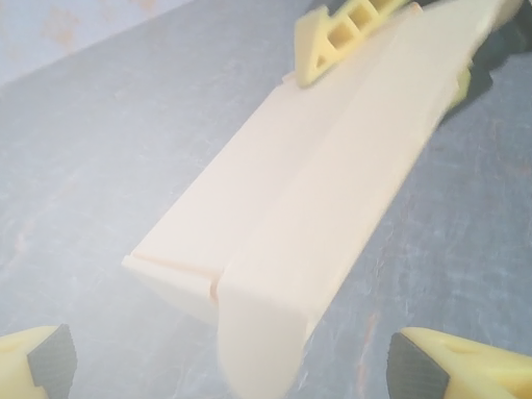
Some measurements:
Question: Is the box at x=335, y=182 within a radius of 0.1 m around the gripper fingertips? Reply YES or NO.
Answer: YES

